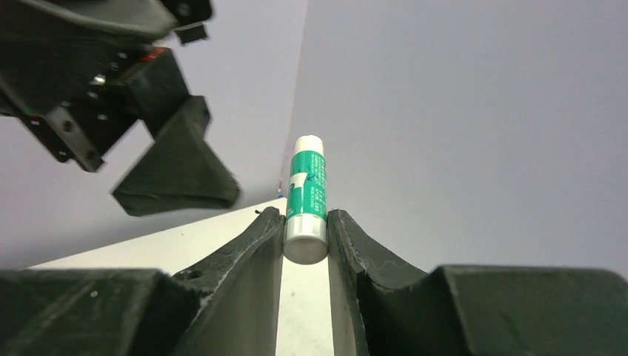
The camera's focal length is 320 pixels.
Work out how far the stick seen at column 307, row 191 is from pixel column 374, row 151. Answer in inches. Round it.
Answer:
~23 in
How far does pixel column 579, row 210 sit from pixel column 136, row 235? Answer in inches. Round it.
Answer:
~33 in
How far does the camera sit from pixel column 579, row 210? Answer in inches. Round it.
Answer:
~18 in
